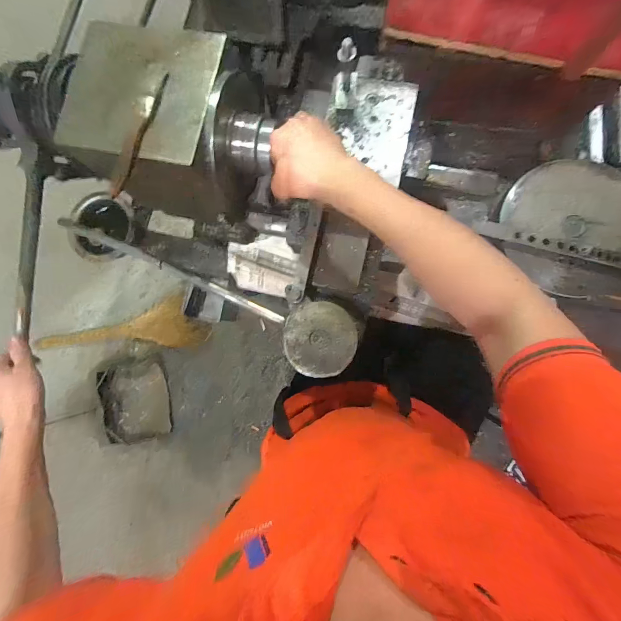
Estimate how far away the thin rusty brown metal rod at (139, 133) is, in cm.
37.2
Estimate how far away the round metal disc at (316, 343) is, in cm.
45.4
